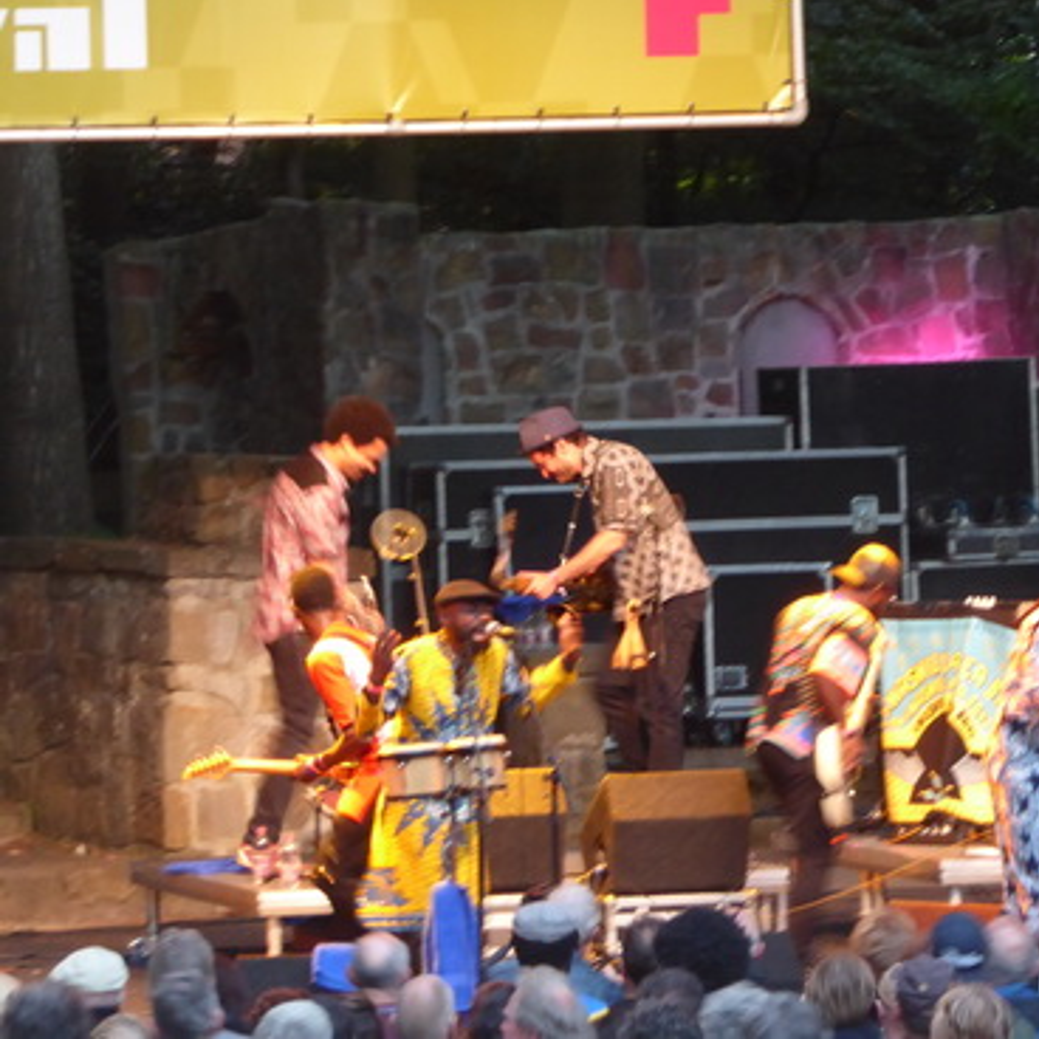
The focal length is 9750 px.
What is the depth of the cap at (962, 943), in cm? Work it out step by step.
Opposite edges: (960, 911), (960, 976)
Actual size ≈ 20.5 cm
Size in pixels = 976 - 911 = 65 px
Depth = focal length * actual size / size in pixels = 9750 * 20.5 / 65 = 3075.0 cm
